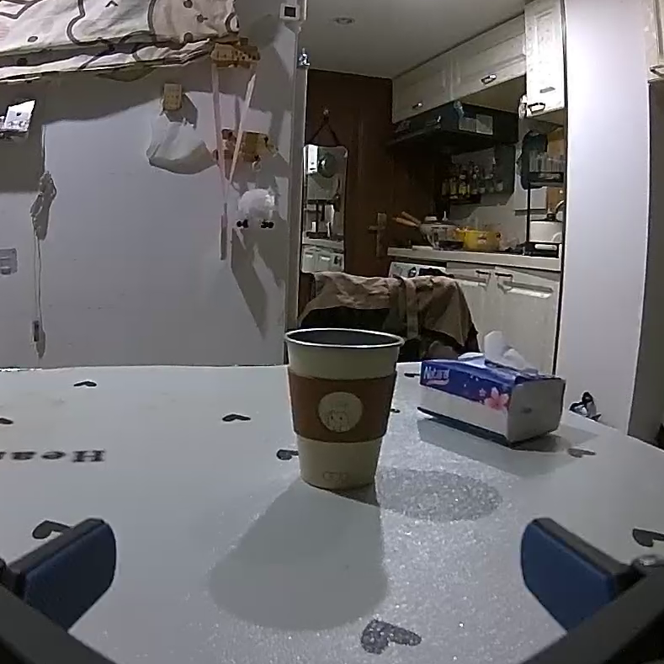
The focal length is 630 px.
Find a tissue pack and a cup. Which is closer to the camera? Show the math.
Tissue pack: at (494, 401), depth ≈ 55.3 cm
Cup: at (340, 371), depth ≈ 42.2 cm
Comparison: 42.2 < 55.3
Answer: cup
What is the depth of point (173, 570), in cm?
32.0
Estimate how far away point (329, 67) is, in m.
3.38
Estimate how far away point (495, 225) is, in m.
3.33
